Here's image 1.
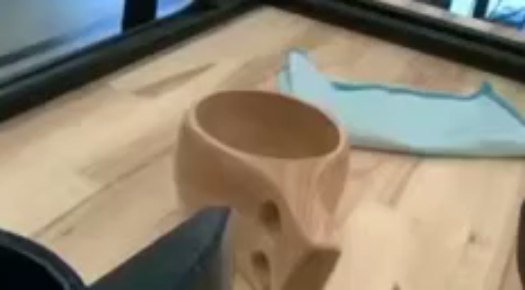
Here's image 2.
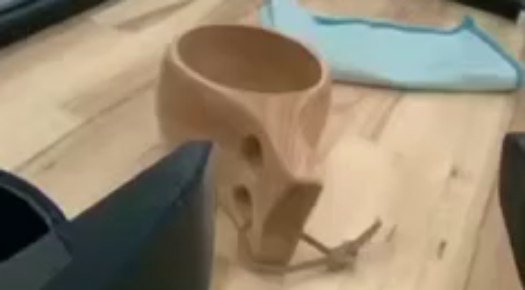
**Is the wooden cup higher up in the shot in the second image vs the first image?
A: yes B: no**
A

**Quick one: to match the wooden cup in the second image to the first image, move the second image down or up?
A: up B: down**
B

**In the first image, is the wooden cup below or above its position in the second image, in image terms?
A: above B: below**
B

